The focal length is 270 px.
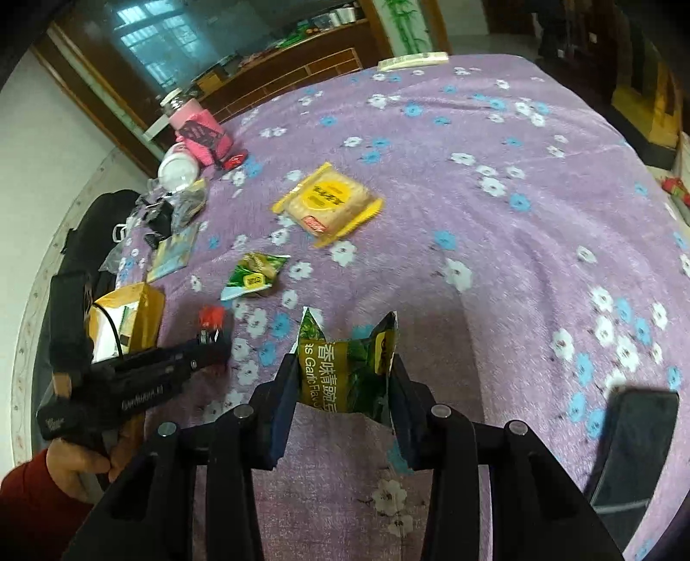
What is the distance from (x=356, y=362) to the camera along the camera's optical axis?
10.8 centimetres

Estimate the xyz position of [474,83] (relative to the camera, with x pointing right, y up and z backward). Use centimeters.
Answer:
(20.3, 32.0, -27.4)

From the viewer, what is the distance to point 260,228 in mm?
280

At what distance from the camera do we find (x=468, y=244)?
0.608ft

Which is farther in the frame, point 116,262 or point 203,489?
point 116,262

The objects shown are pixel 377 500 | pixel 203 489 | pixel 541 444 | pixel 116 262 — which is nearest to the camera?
pixel 541 444

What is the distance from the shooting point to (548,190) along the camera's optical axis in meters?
0.17

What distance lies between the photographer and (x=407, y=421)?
72 mm

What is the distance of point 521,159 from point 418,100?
0.17 metres

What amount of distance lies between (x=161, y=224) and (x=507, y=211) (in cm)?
46.9

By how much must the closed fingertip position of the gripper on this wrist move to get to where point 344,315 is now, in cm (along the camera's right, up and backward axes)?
(0.1, 1.9, -7.0)

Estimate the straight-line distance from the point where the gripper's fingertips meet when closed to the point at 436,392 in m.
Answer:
0.07

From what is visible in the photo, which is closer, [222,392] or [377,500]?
[377,500]

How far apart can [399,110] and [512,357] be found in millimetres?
333

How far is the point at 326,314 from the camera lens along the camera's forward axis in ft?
0.67

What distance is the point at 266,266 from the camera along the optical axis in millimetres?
231

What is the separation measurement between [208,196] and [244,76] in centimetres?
83.9

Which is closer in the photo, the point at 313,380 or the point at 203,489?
the point at 313,380

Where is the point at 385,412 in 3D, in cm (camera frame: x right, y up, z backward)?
(1.9, -5.4, -10.9)

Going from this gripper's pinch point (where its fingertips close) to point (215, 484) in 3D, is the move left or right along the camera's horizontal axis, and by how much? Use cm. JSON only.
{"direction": "left", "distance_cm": 3.0}

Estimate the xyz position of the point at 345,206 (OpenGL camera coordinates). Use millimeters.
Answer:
(3, 75, -224)

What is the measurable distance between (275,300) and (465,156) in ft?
0.78

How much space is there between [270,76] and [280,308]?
3.517 feet

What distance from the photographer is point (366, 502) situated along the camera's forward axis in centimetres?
13.1

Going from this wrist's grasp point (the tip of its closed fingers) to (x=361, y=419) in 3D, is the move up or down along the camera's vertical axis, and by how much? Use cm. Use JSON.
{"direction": "down", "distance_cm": 4.7}

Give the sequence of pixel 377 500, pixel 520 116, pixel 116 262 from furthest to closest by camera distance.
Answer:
pixel 116 262
pixel 520 116
pixel 377 500

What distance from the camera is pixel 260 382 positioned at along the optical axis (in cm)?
19.9
